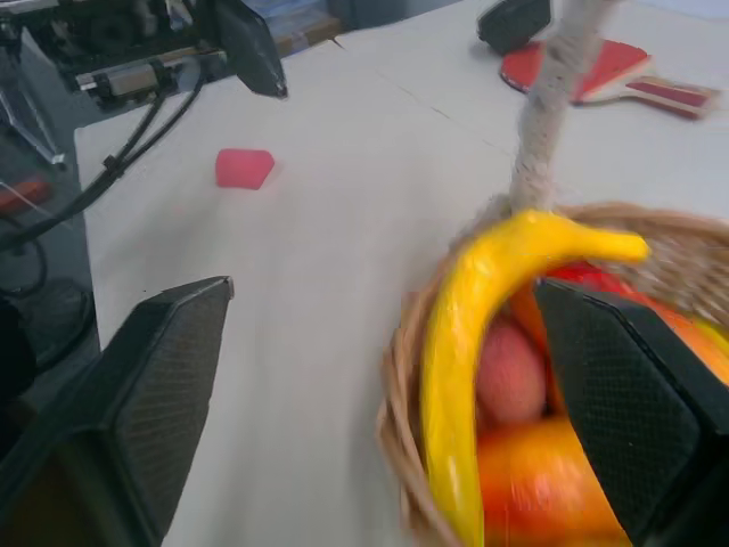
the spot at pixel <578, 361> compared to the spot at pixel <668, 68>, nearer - the spot at pixel <578, 361>
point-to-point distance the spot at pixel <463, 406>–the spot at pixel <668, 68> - 0.515 meters
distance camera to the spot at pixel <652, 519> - 0.065 meters
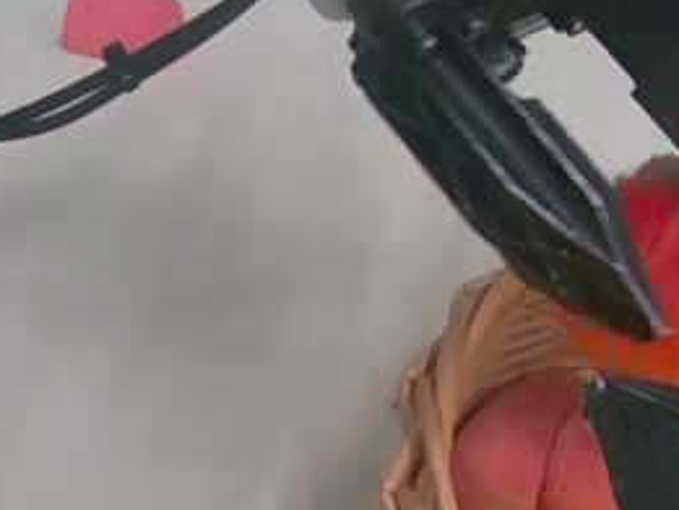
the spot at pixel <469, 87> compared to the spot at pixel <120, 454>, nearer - the spot at pixel <469, 87>
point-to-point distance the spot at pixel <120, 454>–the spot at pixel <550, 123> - 0.191 meters
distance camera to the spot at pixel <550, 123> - 0.192 meters
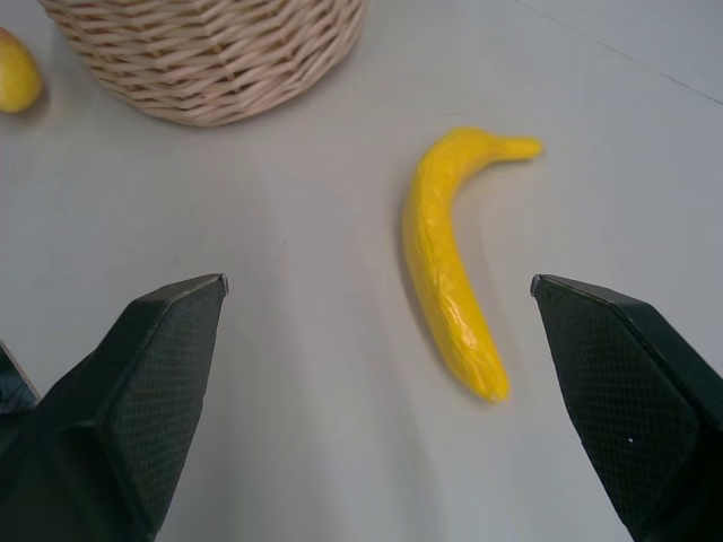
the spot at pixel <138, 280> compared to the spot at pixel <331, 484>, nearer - the spot at pixel <331, 484>
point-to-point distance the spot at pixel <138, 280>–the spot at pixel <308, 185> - 0.109 meters
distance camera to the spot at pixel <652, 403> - 0.064 meters
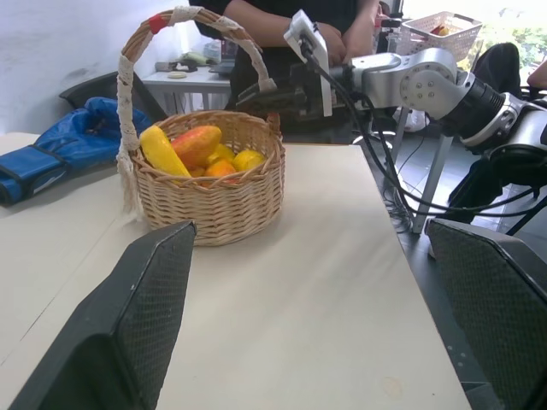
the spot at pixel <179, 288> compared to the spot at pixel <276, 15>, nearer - the spot at pixel <179, 288>
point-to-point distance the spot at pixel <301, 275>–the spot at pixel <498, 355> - 0.307 meters
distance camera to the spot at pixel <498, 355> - 0.071 meters
